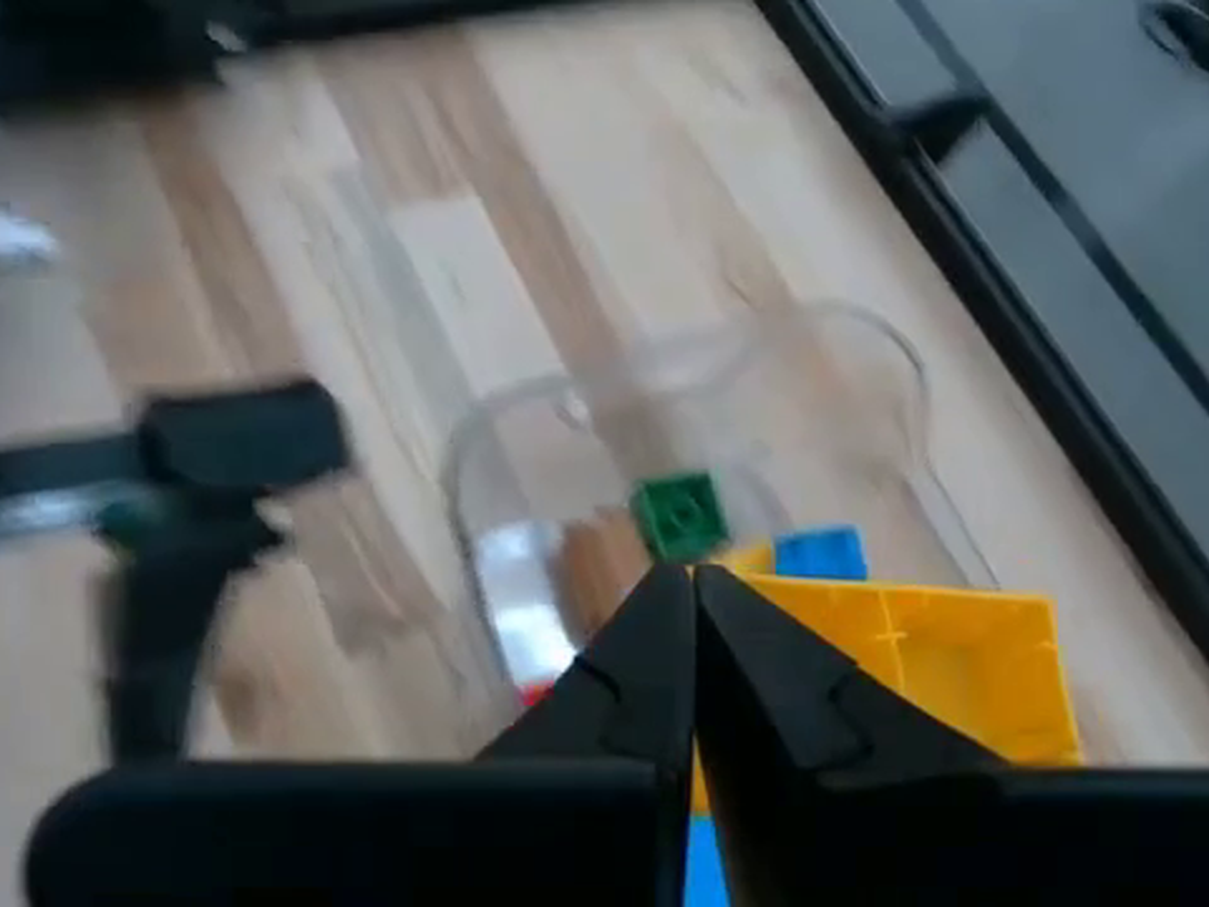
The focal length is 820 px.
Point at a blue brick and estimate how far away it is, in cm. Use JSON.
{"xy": [817, 555], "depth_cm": 30.4}
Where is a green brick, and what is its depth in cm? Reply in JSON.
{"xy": [678, 512], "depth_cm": 32.5}
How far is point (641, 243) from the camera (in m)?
0.408
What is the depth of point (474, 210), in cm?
39.1
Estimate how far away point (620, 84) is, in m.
0.448
